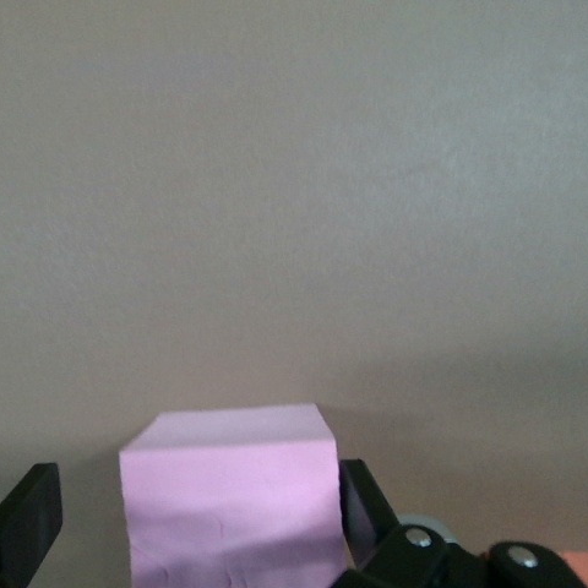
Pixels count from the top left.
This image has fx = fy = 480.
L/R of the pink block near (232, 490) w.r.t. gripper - right
